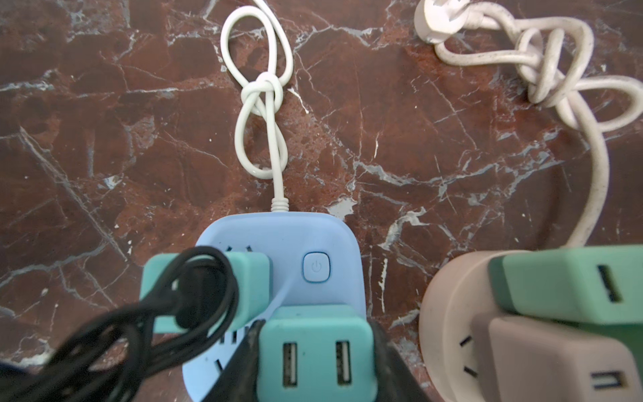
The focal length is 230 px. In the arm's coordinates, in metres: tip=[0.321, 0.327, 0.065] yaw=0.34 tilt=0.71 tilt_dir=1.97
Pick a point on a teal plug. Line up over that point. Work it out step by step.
Teal plug: at (316, 351)
Going straight down, the gripper lands at: (310, 332)
Error right in the image ≈ 0.004 m
Error up in the image ≈ -0.001 m
Image right, in the arm's axes = (cos(yaw), sin(yaw)) = (cos(0.34), sin(0.34)) = (0.943, 0.333)
Image up, in the arm's axes = (-sin(yaw), cos(yaw)) = (-0.333, 0.943)
Move = error right × image right + error up × image up = 0.004 × (0.943, 0.333) + (-0.001) × (-0.333, 0.943) = (0.004, 0.000) m
New position = tip + move = (0.321, 0.327) + (0.004, 0.000) = (0.325, 0.327) m
Distance to move = √(0.004² + 0.000²) = 0.004 m
Lined up already (within 0.02 m)? 0.004 < 0.02, so yes
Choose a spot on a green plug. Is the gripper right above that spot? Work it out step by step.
Green plug: at (557, 278)
Going straight down, the gripper lands at: (310, 332)
Error right in the image ≈ 0.098 m
Error up in the image ≈ 0.020 m
Image right, in the arm's axes = (cos(yaw), sin(yaw)) = (cos(0.34), sin(0.34)) = (0.943, 0.333)
Image up, in the arm's axes = (-sin(yaw), cos(yaw)) = (-0.333, 0.943)
Move = error right × image right + error up × image up = 0.098 × (0.943, 0.333) + 0.020 × (-0.333, 0.943) = (0.086, 0.051) m
New position = tip + move = (0.321, 0.327) + (0.086, 0.051) = (0.407, 0.378) m
Distance to move = √(0.086² + 0.051²) = 0.100 m
Lined up (within 0.02 m)? 0.100 ≥ 0.02, so no
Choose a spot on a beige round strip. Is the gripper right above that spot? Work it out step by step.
Beige round strip: at (449, 313)
Going straight down, the gripper lands at: (310, 332)
Error right in the image ≈ 0.074 m
Error up in the image ≈ 0.000 m
Image right, in the arm's axes = (cos(yaw), sin(yaw)) = (cos(0.34), sin(0.34)) = (0.943, 0.333)
Image up, in the arm's axes = (-sin(yaw), cos(yaw)) = (-0.333, 0.943)
Move = error right × image right + error up × image up = 0.074 × (0.943, 0.333) + 0.000 × (-0.333, 0.943) = (0.070, 0.025) m
New position = tip + move = (0.321, 0.327) + (0.070, 0.025) = (0.391, 0.352) m
Distance to move = √(0.070² + 0.025²) = 0.074 m
Lined up (within 0.02 m)? 0.074 ≥ 0.02, so no
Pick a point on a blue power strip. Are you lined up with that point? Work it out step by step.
Blue power strip: at (313, 236)
Going straight down, the gripper lands at: (310, 332)
Error right in the image ≈ 0.000 m
Error up in the image ≈ 0.039 m
Image right, in the arm's axes = (cos(yaw), sin(yaw)) = (cos(0.34), sin(0.34)) = (0.943, 0.333)
Image up, in the arm's axes = (-sin(yaw), cos(yaw)) = (-0.333, 0.943)
Move = error right × image right + error up × image up = 0.000 × (0.943, 0.333) + 0.039 × (-0.333, 0.943) = (-0.013, 0.037) m
New position = tip + move = (0.321, 0.327) + (-0.013, 0.037) = (0.308, 0.364) m
Distance to move = √((-0.013)² + 0.037²) = 0.039 m
Lined up (within 0.02 m)? 0.039 ≥ 0.02, so no
